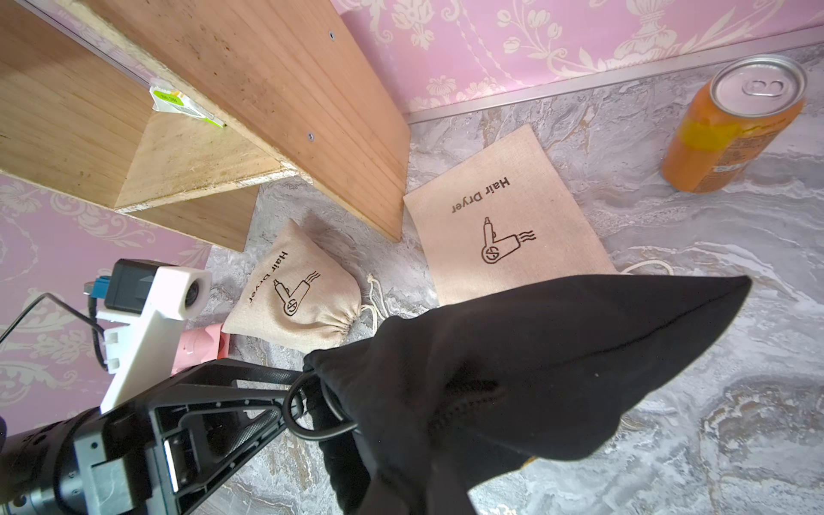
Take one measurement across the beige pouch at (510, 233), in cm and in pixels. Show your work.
Actual size: about 20.7 cm
Edges: (433, 279), (572, 197)
Size in the image = sqrt((572 - 433)^2 + (279 - 197)^2) = 161 px
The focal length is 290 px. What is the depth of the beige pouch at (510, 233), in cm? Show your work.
Depth = focal length * actual size / size in the image = 290 * 20.7 / 161 = 37.3 cm
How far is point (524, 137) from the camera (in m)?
0.417
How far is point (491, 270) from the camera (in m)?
0.388
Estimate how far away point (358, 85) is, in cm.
37.6
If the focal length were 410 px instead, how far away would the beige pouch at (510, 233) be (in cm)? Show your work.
Depth = focal length * actual size / size in the image = 410 * 20.7 / 161 = 52.7 cm
